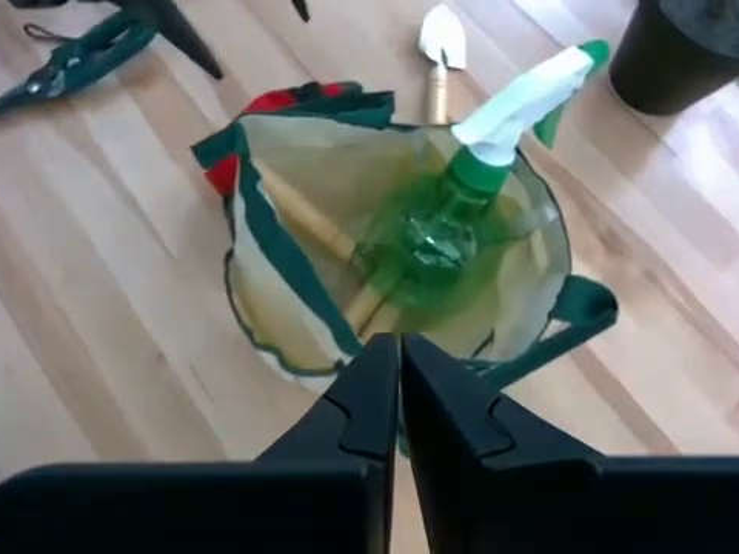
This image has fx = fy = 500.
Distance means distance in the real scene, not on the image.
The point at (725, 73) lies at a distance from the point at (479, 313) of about 28.9 cm.
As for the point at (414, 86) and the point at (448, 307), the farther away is the point at (414, 86).
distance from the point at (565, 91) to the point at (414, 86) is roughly 23.3 cm
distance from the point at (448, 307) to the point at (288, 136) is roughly 14.1 cm
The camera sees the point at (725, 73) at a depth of 38.8 cm.
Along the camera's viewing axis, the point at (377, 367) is 8.7 cm out.
